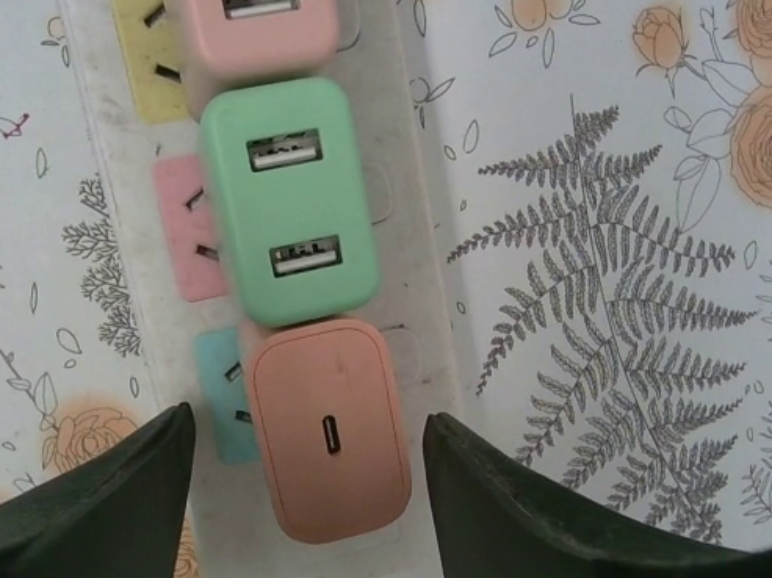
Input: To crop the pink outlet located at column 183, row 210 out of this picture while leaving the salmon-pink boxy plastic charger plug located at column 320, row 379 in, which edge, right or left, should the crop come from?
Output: left
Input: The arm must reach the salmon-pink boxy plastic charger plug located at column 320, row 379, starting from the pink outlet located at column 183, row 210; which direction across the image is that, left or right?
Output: right
